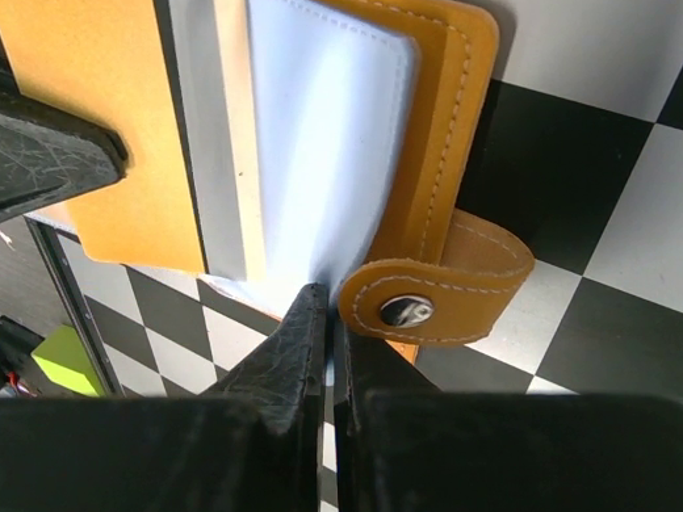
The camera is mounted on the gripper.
> Can you tell me whether the point at (129, 382) or the point at (258, 281) is closer to the camera?
the point at (258, 281)
> Say how far the point at (171, 133) is from the point at (405, 141). Roughly is fine. Write numbers in words.
two inches
> The point at (284, 170) and the point at (277, 391): which is further from the camera?
the point at (284, 170)
> What's the as-the-crow-flies distance from the point at (644, 326) to the point at (129, 382)? Roughly is fine. Write numbers in words.
ten inches
> Measured from the camera, is the point at (171, 133) farther than the point at (405, 141)?
yes
